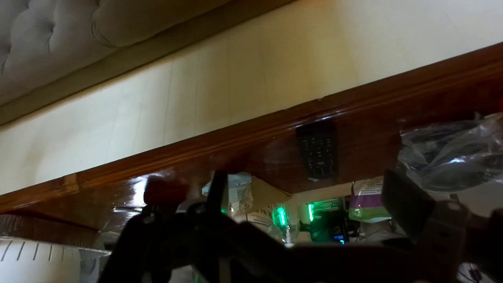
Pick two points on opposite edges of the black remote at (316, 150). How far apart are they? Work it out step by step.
Real span ≈ 5.7 cm
Edge pixels: (300, 153), (337, 147)
Apparent span = √((337 − 300)² + (153 − 147)²) = 37 px
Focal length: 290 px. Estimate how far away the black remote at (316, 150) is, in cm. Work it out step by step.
Depth = focal length × real span ÷ apparent span = 290 × 5.7 ÷ 37 = 44.7 cm
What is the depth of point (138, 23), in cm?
69.2
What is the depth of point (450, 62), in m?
0.36
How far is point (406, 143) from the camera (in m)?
0.43
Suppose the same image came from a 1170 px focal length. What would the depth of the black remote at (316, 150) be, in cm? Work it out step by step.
Depth = focal length × real span ÷ apparent span = 1170 × 5.7 ÷ 37 = 180.2 cm
